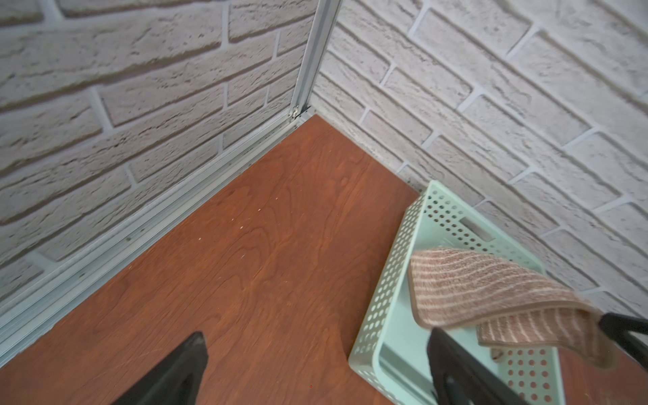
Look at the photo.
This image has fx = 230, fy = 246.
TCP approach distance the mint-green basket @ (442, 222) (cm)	33.8
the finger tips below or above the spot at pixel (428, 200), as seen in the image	below
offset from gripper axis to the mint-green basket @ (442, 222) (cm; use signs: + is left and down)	(-25.2, 14.9)
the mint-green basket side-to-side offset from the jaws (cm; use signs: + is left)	-25.2
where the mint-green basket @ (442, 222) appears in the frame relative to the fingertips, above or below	above
